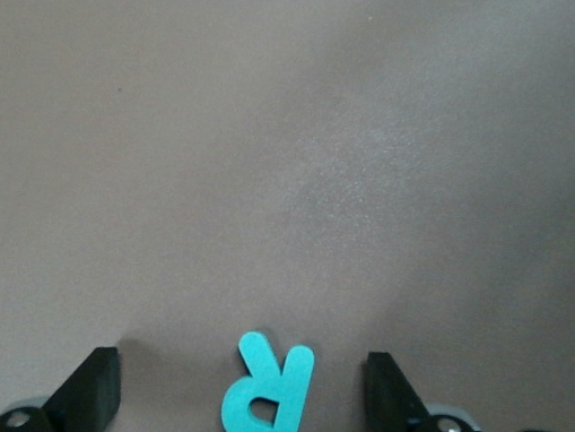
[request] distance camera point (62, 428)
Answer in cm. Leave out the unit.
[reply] 11.1
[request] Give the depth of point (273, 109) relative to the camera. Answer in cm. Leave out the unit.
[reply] 17.3
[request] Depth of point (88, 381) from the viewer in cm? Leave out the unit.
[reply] 12.6
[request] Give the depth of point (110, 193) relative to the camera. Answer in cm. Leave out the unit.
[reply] 16.3
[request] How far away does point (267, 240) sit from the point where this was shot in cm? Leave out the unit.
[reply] 16.0
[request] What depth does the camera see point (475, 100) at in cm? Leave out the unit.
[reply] 17.5
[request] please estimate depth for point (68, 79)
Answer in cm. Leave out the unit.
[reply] 17.5
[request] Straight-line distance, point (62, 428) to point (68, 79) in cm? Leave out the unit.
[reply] 13.2
